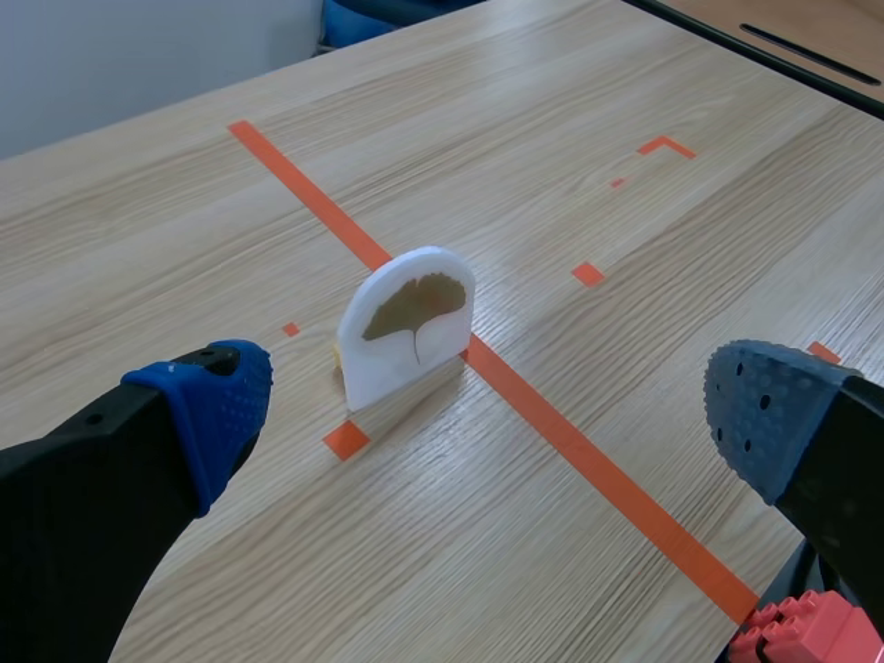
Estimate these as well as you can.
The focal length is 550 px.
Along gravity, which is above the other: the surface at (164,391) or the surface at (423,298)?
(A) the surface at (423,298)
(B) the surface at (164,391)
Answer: (B)
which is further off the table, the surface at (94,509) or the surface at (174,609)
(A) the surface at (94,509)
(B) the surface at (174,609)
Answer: (A)
